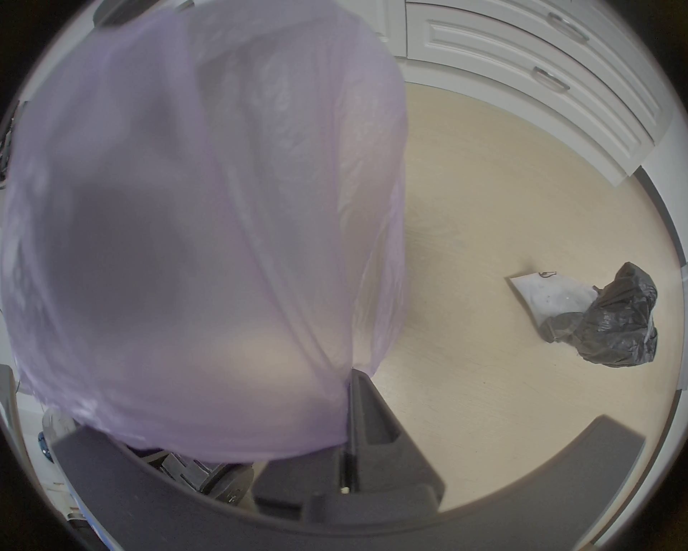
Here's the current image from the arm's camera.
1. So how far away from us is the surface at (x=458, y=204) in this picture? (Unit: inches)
9.8
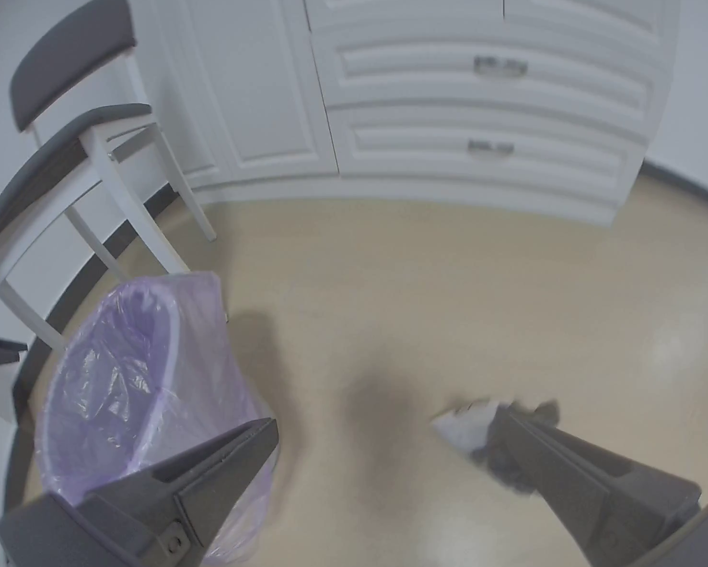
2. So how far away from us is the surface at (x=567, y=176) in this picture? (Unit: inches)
17.4
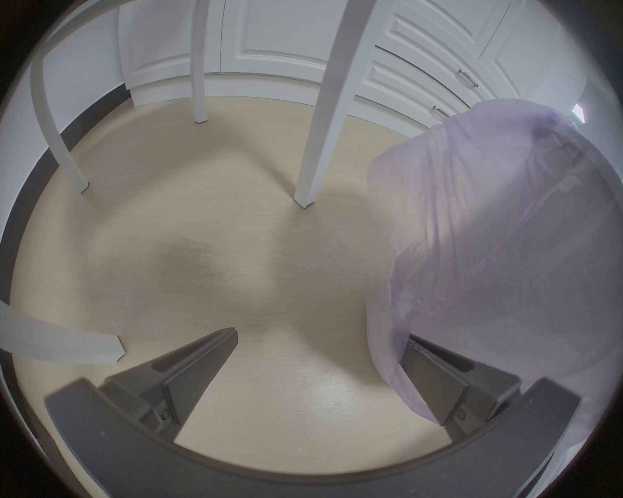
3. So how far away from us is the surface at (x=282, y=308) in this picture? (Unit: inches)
7.2
